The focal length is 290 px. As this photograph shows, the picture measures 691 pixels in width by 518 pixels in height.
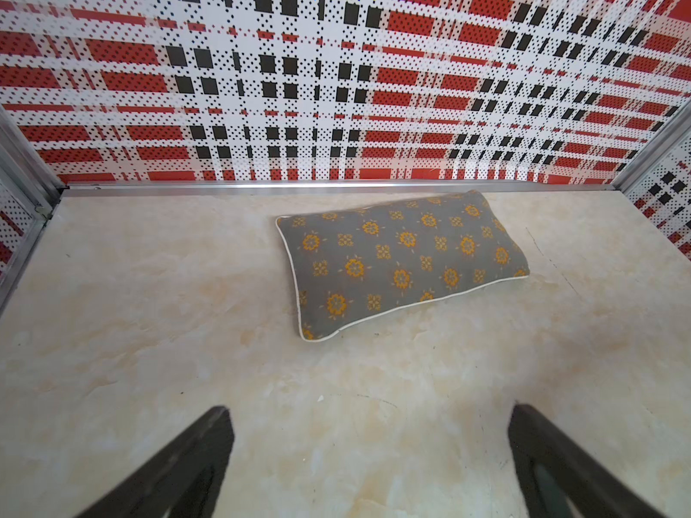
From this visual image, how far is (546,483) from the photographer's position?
7.4 centimetres

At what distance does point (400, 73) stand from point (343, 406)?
45.3cm

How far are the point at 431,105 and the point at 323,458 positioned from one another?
20.39 inches

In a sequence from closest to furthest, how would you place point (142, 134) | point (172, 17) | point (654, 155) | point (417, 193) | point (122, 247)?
point (172, 17) < point (122, 247) < point (142, 134) < point (417, 193) < point (654, 155)

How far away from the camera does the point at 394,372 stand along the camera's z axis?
35.2 centimetres

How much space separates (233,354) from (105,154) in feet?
1.164

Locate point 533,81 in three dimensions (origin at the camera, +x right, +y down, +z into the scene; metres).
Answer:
(0.343, -0.302, 0.499)

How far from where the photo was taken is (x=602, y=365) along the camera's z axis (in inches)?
15.29

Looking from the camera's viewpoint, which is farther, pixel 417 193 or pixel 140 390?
pixel 417 193

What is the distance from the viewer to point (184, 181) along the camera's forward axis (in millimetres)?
521

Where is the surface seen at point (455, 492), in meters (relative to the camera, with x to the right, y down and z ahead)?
(0.112, 0.222, 0.288)

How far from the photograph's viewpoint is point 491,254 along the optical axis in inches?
16.51

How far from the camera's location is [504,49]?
0.446 meters

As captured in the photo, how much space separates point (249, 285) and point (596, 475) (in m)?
0.382

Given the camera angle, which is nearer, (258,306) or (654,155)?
(258,306)

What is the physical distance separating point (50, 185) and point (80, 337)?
0.261m

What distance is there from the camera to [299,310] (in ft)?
1.182

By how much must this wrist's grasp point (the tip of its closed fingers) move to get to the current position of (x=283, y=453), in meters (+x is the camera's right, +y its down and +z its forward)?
(-0.067, 0.130, 0.199)

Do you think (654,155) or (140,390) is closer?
(140,390)

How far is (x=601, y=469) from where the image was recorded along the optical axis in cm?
6.3

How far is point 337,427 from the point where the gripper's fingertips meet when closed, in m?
0.247

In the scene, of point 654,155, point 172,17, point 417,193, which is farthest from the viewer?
point 654,155

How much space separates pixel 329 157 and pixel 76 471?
19.28 inches

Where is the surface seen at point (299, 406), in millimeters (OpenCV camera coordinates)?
(-47, 149, 320)

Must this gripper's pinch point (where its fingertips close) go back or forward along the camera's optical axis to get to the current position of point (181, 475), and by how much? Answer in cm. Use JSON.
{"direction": "back", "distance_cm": 1.9}

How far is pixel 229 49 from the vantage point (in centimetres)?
38.8

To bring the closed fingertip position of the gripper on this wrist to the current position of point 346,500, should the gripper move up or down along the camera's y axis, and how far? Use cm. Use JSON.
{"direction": "down", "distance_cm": 16.4}
